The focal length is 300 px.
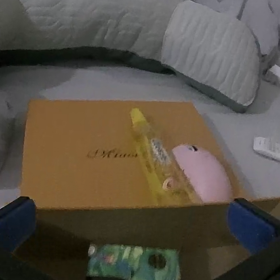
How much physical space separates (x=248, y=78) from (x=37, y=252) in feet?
1.660

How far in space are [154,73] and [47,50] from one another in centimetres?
25.3

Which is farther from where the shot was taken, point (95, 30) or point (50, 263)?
point (95, 30)

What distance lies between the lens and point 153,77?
68.5 centimetres

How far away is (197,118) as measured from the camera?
50.4 cm

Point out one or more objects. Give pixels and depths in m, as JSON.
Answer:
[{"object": "open cardboard box", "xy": [126, 218], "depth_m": 0.267}, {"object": "large grey cushion", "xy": [81, 15], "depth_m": 0.546}, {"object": "yellow tube", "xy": [147, 152], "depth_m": 0.385}, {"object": "green floral tissue pack", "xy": [134, 260], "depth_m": 0.282}, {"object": "orange box lid", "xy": [85, 152], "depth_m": 0.399}, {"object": "pink mouse", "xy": [200, 172], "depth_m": 0.369}]

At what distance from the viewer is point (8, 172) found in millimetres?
401

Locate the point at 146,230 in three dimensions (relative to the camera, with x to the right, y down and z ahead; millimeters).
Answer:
(6, 88, 286)

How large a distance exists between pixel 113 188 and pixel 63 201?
2.51 inches

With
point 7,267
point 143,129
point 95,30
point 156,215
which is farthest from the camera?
point 95,30

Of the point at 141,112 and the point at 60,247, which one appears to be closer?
the point at 60,247

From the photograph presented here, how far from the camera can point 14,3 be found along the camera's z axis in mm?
485

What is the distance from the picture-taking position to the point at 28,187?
33.7cm

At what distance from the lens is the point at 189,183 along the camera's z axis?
1.203 feet

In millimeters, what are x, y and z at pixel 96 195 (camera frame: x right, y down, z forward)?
(-51, 65, 349)

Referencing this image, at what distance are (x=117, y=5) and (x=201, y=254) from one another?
18.61 inches

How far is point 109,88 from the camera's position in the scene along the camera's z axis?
0.612 meters

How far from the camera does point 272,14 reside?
2.719 feet
